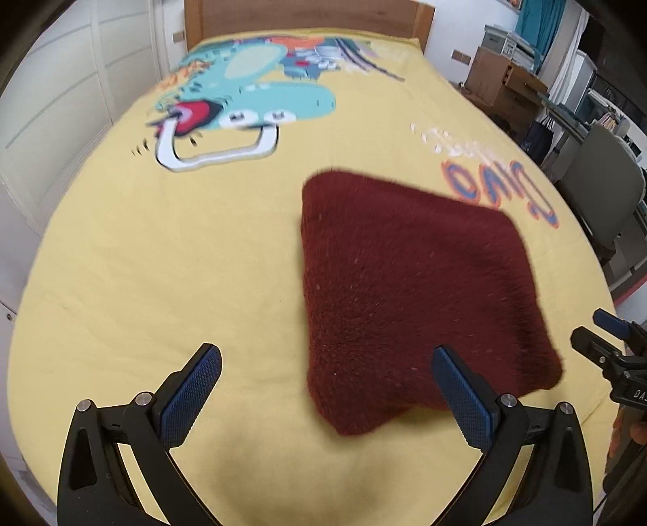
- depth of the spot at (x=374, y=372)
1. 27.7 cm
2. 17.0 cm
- 2. 17.0 cm
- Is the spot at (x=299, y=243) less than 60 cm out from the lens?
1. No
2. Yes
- 2. Yes
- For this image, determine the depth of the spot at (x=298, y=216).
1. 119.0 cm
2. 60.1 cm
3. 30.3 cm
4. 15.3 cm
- 3. 30.3 cm
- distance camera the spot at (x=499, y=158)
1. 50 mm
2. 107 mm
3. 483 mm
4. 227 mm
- 3. 483 mm
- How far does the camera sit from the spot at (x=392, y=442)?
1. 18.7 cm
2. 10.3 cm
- 1. 18.7 cm
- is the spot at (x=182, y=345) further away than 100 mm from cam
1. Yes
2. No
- 1. Yes
